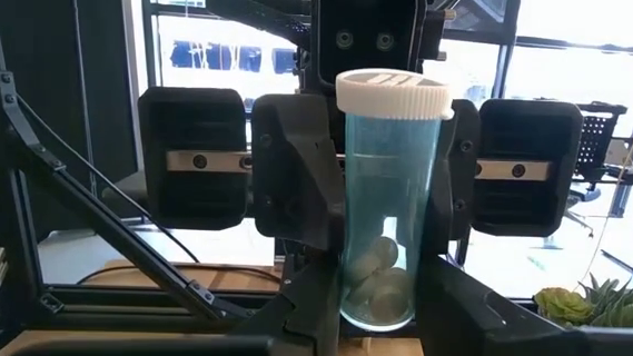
**Question:** wrist view, fingers at the white cap near (384, 94), up or down?
**Answer:** up

